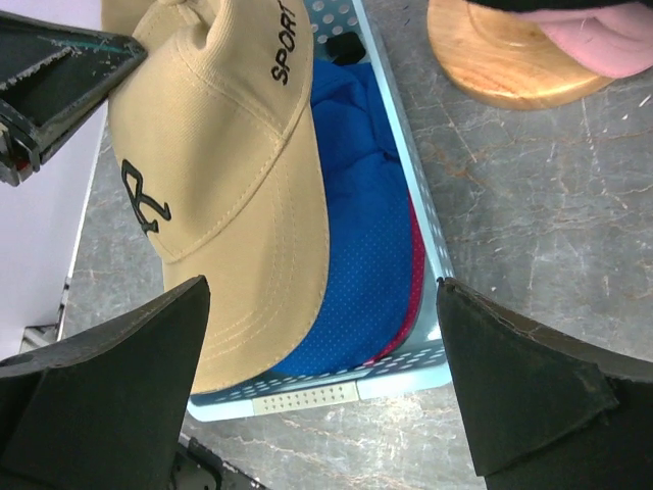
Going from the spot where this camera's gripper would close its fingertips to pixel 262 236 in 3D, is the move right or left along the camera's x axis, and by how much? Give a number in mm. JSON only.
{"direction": "left", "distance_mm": 30}

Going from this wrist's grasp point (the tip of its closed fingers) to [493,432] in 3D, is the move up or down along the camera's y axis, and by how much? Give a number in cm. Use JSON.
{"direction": "down", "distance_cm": 3.0}

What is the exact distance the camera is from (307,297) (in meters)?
0.199

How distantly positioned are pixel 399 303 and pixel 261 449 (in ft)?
0.632

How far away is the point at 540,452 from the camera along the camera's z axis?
79 millimetres

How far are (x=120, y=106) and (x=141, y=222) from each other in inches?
2.43

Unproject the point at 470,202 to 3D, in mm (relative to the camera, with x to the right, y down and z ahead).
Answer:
(105, -32, 289)

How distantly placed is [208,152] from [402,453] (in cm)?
25.0

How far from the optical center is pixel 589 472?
0.069 meters

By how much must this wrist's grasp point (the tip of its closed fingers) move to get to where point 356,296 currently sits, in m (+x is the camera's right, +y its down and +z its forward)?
(0.023, 0.019, 0.135)

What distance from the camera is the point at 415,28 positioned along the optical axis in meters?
0.325

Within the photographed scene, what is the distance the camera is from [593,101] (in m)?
0.258

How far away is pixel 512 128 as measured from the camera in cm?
28.0

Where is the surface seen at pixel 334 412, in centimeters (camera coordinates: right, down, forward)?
(0.6, 13.6, 32.4)

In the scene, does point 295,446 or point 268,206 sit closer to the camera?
point 268,206

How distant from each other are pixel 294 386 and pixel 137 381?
0.630 ft

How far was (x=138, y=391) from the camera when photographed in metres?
0.093

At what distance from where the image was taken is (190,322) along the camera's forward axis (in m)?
0.130

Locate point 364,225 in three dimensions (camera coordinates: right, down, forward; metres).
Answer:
(0.027, -0.015, 0.283)

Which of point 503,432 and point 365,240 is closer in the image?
point 503,432

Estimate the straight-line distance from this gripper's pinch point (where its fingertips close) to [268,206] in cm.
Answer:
6.9

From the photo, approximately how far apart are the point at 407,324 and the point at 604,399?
234 millimetres

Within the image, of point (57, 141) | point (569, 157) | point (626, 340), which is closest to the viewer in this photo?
point (57, 141)

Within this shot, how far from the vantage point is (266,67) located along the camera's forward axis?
0.627 ft

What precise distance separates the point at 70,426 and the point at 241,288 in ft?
0.456

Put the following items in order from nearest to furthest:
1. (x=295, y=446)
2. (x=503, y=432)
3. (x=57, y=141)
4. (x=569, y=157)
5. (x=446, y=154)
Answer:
(x=503, y=432) < (x=57, y=141) < (x=569, y=157) < (x=446, y=154) < (x=295, y=446)

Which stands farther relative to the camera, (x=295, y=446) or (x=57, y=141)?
(x=295, y=446)
